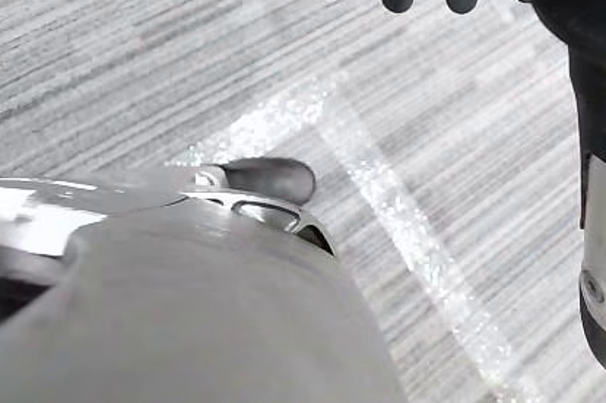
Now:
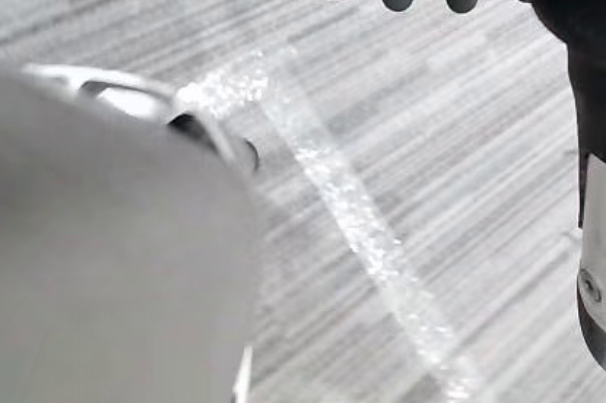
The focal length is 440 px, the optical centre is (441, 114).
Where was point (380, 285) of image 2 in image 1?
[438, 304]
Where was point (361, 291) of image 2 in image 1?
[420, 309]
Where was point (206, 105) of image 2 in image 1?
[267, 131]
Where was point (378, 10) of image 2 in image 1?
[423, 29]
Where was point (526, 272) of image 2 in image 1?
hidden
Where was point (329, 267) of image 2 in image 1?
[387, 286]
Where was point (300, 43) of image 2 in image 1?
[351, 66]
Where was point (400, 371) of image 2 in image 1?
[462, 389]
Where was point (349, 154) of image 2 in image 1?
[402, 173]
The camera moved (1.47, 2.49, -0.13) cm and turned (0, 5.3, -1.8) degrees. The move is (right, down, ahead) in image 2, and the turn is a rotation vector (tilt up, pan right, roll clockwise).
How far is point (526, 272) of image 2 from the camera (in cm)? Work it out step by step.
In image 1: hidden, so can't triangulate
Estimated depth: about 67.9 cm
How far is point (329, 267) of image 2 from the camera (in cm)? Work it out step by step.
In image 1: (387, 286)
Lens distortion: small
Corrected for the turn = (387, 286) rotated by (0, -5.3, 1.8) degrees = (340, 286)
Parallax in y = 286 - 267 = 19 px
Pixels from centre = 286 - 114 = 172 px
Depth = (focal length * move down - pixels from centre * move ahead) / parallax = (440 * 2.49 - 172 * (-0.13)) / 19 = (1095.6 - (-22.36)) / 19 = 1117.96 / 19 = 58.8 cm
